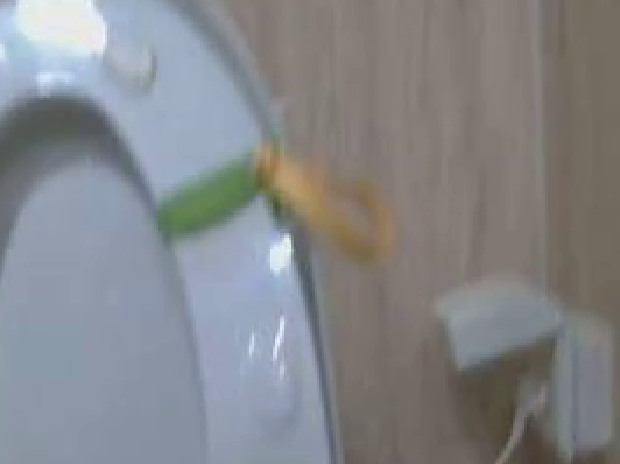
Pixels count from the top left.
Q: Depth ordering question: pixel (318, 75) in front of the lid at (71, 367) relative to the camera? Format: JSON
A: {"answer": false}
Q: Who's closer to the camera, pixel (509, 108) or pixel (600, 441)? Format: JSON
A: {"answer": "pixel (600, 441)"}
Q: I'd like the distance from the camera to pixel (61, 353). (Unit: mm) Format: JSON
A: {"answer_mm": 567}
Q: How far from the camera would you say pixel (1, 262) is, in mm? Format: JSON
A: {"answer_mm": 566}
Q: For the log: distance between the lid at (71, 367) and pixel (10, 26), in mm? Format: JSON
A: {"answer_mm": 197}
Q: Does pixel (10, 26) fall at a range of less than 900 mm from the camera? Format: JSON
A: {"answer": true}
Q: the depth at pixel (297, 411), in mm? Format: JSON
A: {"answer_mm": 502}
